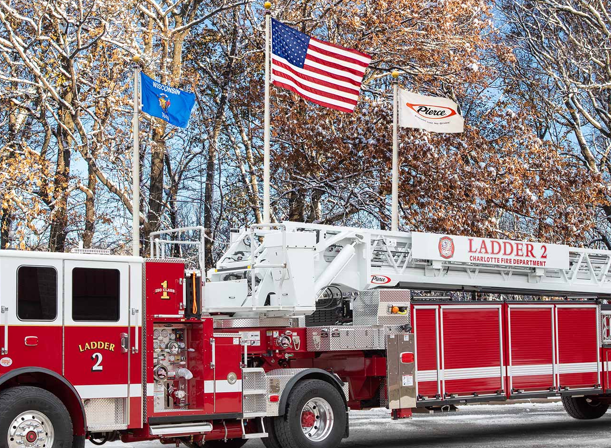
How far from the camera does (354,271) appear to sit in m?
13.7

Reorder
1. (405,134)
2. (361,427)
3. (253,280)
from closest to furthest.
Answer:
(253,280) → (361,427) → (405,134)

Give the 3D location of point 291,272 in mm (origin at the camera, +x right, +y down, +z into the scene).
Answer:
(-181, 597, 12926)

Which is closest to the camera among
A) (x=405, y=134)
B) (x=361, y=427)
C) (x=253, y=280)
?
(x=253, y=280)

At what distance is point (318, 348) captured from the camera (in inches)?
517

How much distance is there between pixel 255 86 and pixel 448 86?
5703 mm

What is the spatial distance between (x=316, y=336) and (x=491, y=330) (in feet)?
10.4

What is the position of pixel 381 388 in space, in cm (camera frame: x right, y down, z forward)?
(98, 213, 1369)

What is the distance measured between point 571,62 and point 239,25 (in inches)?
465

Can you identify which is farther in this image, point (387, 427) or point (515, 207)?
point (515, 207)

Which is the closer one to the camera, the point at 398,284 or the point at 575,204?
the point at 398,284

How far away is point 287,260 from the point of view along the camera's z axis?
1291 centimetres

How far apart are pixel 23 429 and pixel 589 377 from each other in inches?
370

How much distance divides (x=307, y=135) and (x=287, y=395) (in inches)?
695

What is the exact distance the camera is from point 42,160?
2631cm

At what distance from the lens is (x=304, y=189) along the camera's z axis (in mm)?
31170

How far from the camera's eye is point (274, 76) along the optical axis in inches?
749

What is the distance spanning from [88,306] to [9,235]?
1572 centimetres

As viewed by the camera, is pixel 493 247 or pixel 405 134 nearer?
pixel 493 247

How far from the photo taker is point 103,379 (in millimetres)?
11062

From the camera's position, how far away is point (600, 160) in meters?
35.4

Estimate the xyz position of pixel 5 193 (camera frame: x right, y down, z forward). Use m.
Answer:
(-7.31, -0.75, 25.12)

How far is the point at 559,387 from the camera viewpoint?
52.3ft
